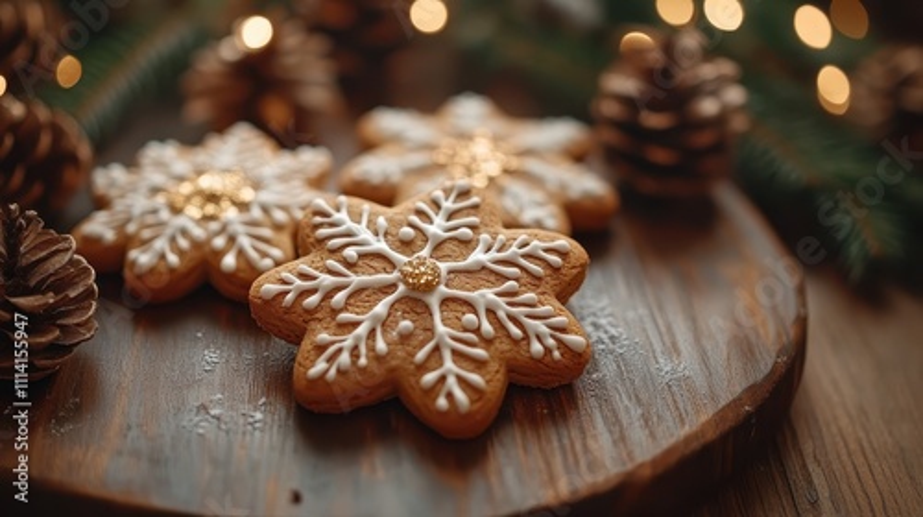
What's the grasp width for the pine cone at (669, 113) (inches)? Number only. 1.8
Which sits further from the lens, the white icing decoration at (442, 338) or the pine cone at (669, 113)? pine cone
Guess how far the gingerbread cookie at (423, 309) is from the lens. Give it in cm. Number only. 38.1
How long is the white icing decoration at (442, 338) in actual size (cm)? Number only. 8.1
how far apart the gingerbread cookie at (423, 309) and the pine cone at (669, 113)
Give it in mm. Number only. 111
